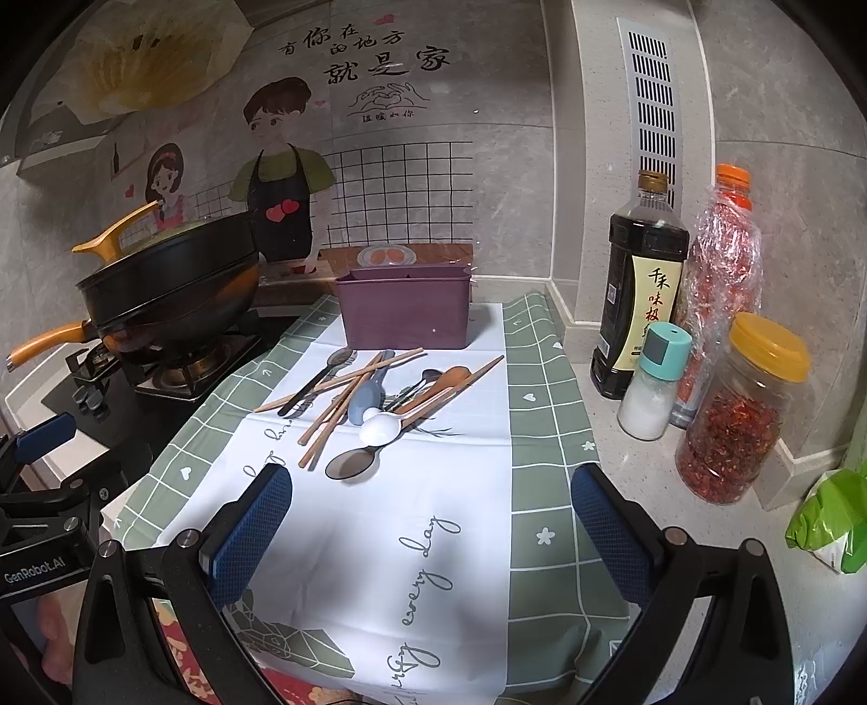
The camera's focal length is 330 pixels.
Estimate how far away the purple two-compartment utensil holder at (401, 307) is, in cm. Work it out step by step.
Physical size ≈ 18.4 cm
Edge pixels: (340, 307), (469, 306)
Size in pixels = √((469 − 340)² + (307 − 306)²) = 129 px
Depth = focal length × physical size ÷ size in pixels = 330 × 18.4 ÷ 129 = 47.1 cm
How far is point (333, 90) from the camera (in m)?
0.45
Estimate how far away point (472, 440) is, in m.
0.32
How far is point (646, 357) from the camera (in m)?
0.28
